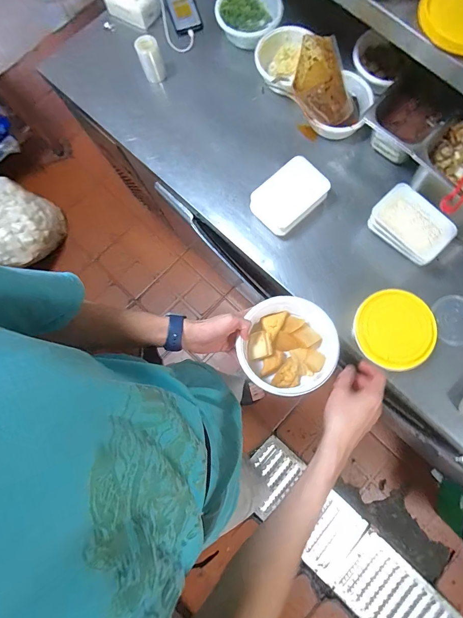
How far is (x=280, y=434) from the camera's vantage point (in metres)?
1.462

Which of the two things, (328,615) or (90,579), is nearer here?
(90,579)

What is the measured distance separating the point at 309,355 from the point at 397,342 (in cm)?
21.5

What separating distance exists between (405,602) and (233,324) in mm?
1597

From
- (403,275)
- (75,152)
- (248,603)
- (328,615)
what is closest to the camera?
(248,603)

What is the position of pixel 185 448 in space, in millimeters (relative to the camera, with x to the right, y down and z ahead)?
(-47, 160, 373)

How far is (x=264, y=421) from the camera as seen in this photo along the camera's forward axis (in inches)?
69.62

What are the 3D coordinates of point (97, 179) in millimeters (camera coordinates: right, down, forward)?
(-639, -630, 1757)

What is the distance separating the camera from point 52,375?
256 millimetres

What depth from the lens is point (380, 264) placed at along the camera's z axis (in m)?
0.771

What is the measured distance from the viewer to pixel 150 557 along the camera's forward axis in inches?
10.77

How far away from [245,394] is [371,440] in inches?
24.30

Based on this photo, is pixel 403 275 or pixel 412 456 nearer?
pixel 403 275

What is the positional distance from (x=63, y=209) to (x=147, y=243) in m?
0.532

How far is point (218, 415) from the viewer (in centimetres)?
54.3

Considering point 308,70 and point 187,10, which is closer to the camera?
point 308,70

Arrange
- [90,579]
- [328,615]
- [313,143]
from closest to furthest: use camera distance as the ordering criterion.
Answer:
[90,579] < [313,143] < [328,615]

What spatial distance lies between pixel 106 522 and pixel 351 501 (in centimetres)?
143.0

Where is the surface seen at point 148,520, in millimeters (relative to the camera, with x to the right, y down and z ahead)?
(-71, 191, 297)

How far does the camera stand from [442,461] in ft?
3.816

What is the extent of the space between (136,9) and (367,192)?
31.46 inches

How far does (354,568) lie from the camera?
1.299m

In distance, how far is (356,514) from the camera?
1331mm
